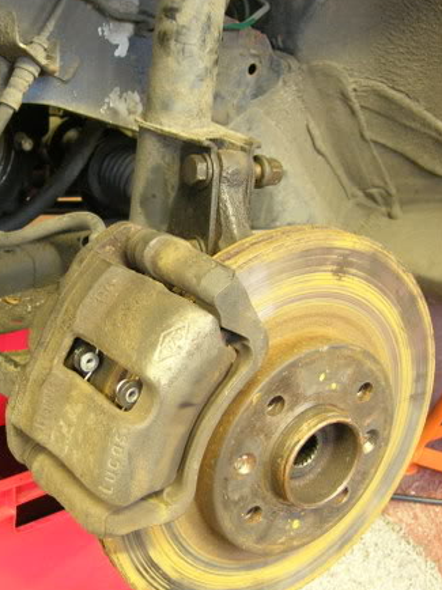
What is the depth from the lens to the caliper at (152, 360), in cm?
55.1
